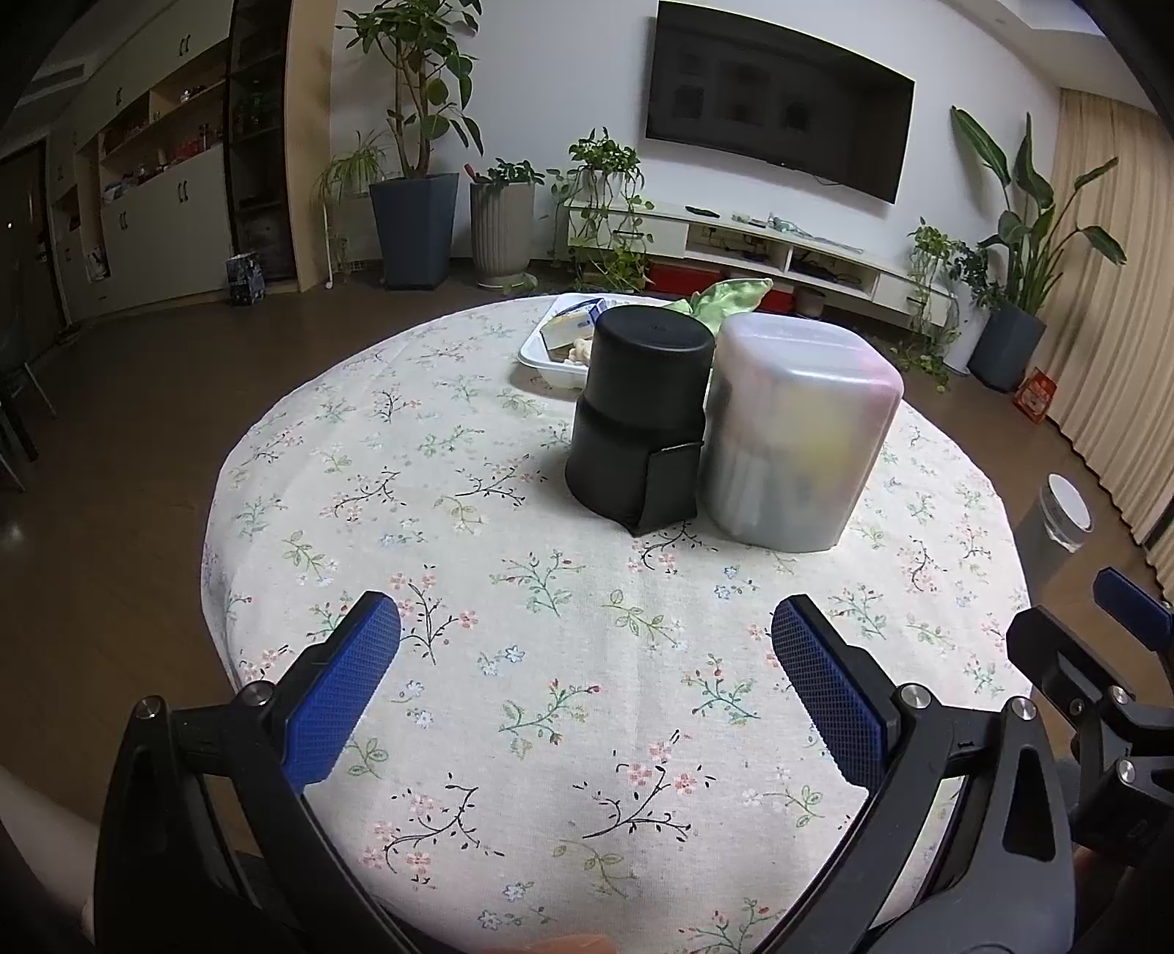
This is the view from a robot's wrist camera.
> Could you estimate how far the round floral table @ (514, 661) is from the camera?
20.3 centimeters
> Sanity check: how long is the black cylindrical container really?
13.5 centimeters
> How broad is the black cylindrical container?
7.5 centimeters
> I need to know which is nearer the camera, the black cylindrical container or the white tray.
the black cylindrical container
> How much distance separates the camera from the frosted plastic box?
21.9 centimeters
